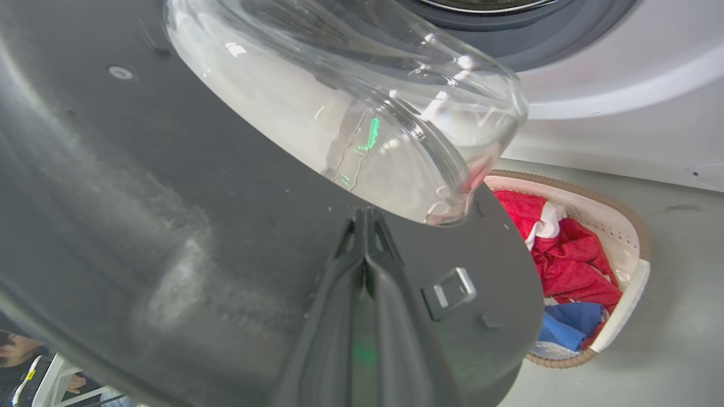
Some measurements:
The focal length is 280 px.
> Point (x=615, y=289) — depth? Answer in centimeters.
38.6 centimeters.
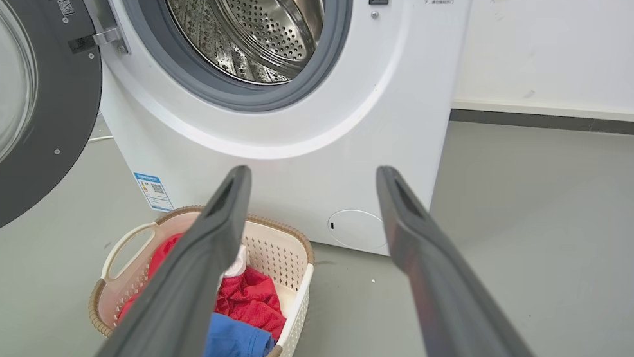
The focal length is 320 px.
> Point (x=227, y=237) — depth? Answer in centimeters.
8.6 centimeters.
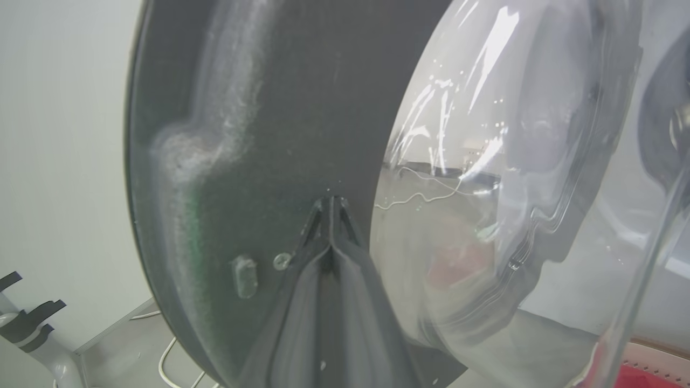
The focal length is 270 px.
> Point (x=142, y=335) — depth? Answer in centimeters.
75.3 centimeters.
